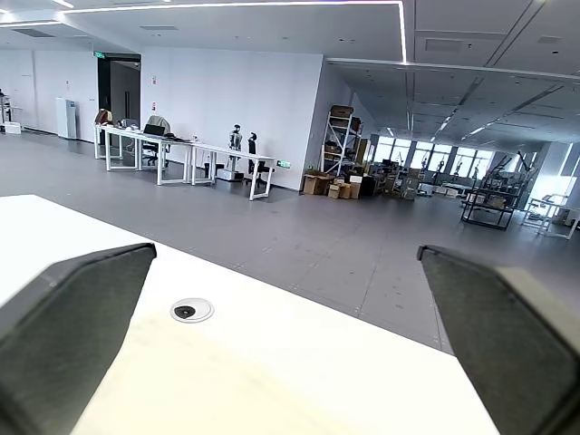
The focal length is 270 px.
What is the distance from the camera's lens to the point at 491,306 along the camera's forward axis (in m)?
0.063

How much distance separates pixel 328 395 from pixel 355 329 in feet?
0.424

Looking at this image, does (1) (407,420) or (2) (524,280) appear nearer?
(2) (524,280)

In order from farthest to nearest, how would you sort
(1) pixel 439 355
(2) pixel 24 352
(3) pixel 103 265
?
(1) pixel 439 355 > (3) pixel 103 265 > (2) pixel 24 352

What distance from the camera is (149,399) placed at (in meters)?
0.265

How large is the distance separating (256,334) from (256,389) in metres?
0.083

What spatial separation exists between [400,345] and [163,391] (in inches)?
11.91

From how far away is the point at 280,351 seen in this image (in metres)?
0.347

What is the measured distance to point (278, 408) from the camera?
0.274 metres

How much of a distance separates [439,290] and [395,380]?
29.9 centimetres

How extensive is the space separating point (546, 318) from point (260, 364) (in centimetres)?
31.5

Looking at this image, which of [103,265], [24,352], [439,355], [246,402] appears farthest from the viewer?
[439,355]

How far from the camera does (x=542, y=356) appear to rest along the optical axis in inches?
1.96

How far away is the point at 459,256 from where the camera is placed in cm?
7.6

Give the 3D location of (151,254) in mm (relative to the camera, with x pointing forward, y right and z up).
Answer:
(92, -46, -7)

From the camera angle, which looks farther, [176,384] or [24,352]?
[176,384]

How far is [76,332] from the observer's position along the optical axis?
0.059m

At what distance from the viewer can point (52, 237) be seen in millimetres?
549

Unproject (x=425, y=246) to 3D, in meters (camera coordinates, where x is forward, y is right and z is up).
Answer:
(0.094, 0.047, -0.004)

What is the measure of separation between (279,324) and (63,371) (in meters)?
0.355

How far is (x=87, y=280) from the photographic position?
6.2cm

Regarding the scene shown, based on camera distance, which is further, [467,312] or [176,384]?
[176,384]

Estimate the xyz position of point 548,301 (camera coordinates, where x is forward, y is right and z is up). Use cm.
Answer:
(5.4, 5.1, -1.3)
